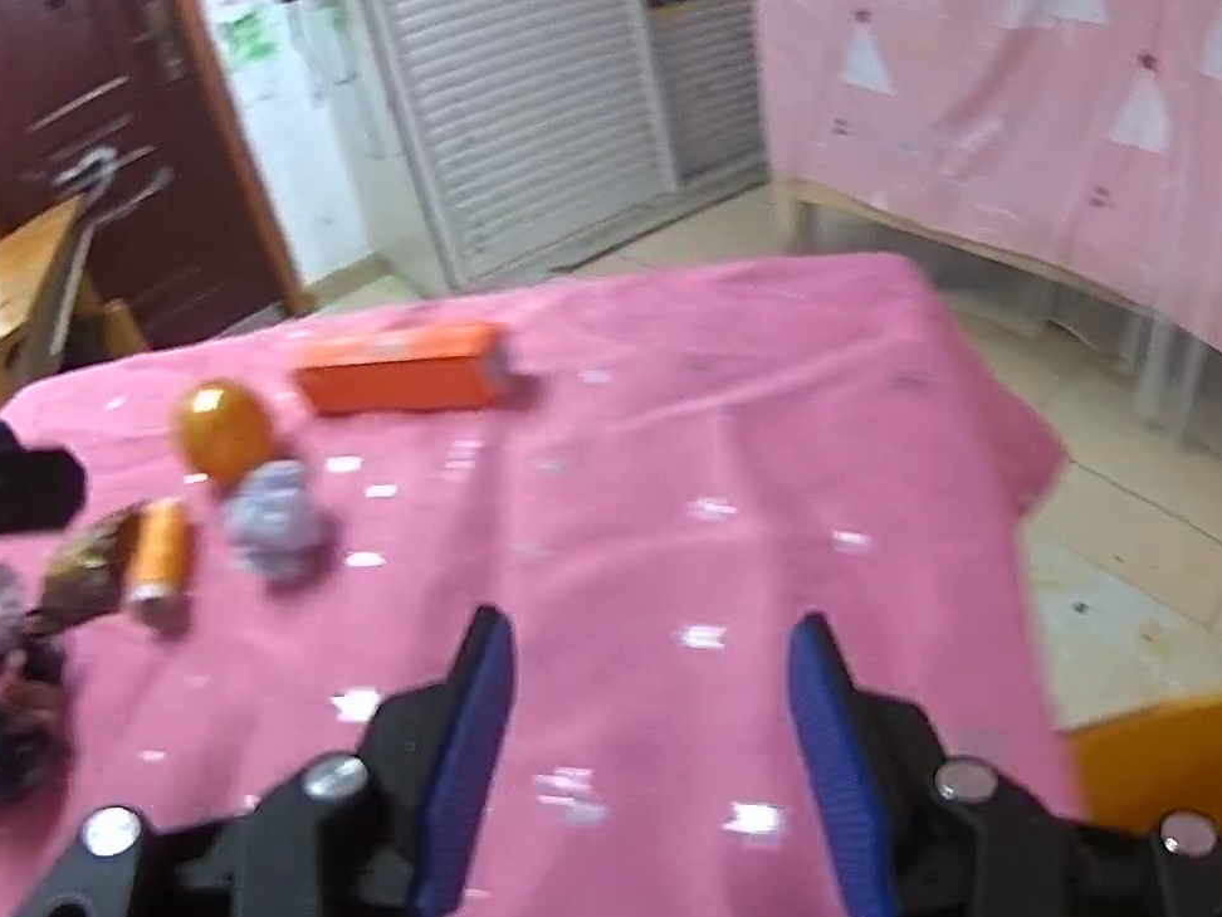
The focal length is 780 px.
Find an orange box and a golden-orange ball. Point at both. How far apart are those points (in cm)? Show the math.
Orange box: at (450, 364), depth ≈ 27.5 cm
Golden-orange ball: at (220, 422), depth ≈ 25.4 cm
Gap in the image plane ≈ 8.8 cm
Depth gap = 27.5 - 25.4 = 2.1 cm
Straight-line distance = √(gap in the image plane² + depth gap²) = √(8.8² + 2.1²) = 9.0 cm
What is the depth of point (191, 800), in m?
0.165
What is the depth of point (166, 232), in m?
1.945
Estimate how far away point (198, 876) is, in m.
0.061
